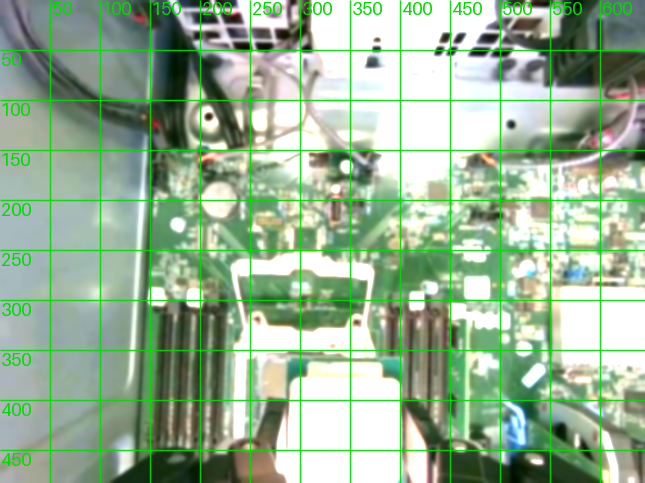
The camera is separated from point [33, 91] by 0.137m.
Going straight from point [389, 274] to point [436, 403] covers 0.074m.
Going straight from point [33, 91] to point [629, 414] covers 0.315m.
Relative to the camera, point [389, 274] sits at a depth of 0.223m.
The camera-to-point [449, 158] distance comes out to 0.227m.
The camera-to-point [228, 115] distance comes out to 0.241m.
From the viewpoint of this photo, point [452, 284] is 0.222m away.
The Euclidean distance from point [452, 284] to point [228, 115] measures 0.165m.
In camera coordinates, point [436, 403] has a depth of 0.215m.
